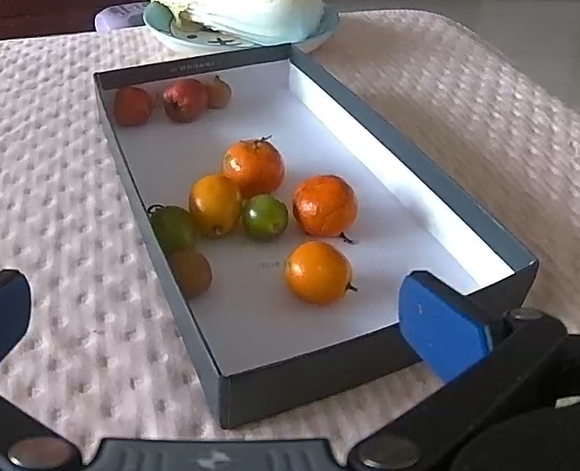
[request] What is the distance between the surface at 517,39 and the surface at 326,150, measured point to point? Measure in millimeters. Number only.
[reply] 1998
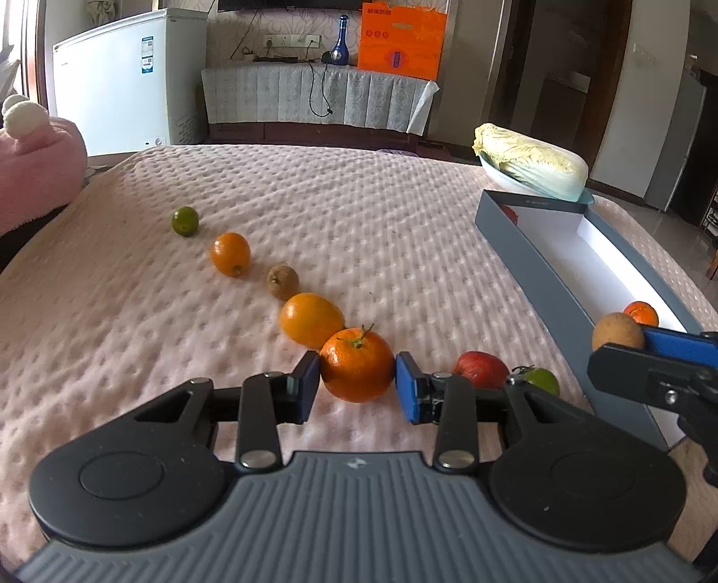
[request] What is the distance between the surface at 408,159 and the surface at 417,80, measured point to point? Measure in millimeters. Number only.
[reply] 1255
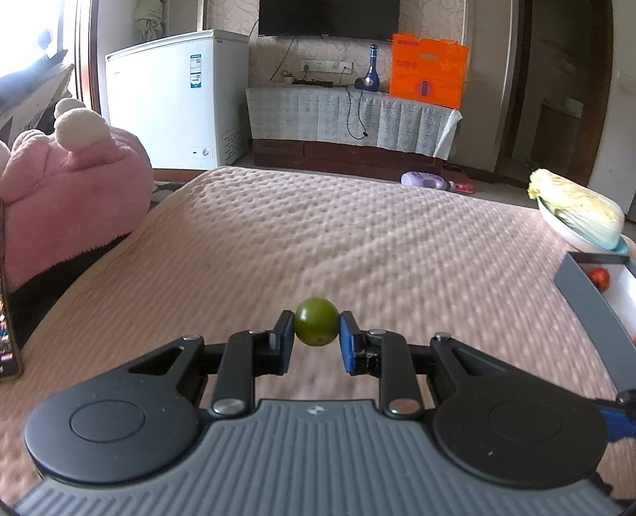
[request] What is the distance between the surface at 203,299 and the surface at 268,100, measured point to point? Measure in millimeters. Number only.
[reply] 1605
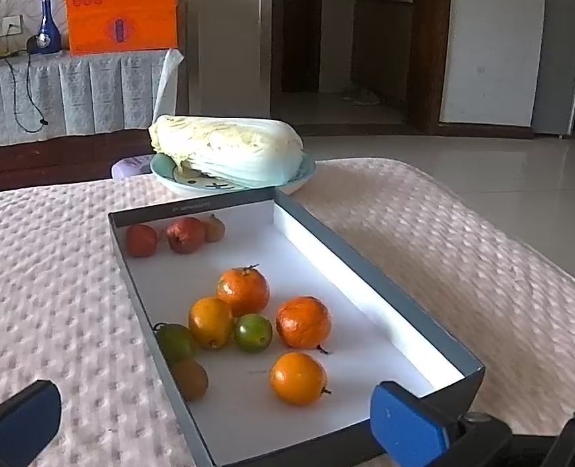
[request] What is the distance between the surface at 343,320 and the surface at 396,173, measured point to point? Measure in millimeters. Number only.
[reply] 370
